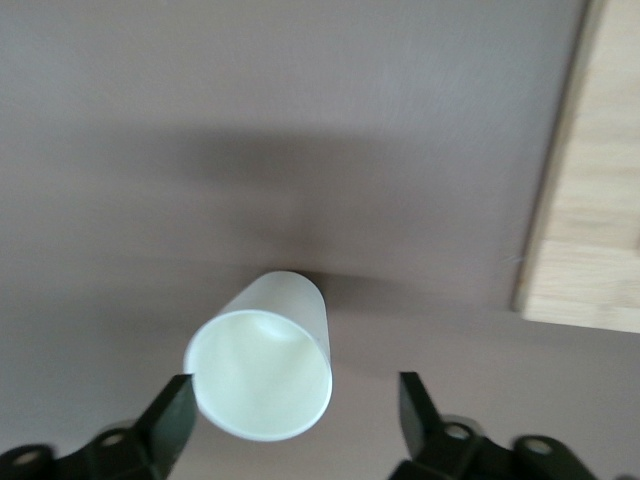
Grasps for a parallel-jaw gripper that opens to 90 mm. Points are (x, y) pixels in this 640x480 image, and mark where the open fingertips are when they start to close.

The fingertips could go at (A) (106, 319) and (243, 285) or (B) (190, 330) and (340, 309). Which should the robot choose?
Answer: B

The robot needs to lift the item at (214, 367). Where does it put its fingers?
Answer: [[195, 322], [341, 375]]

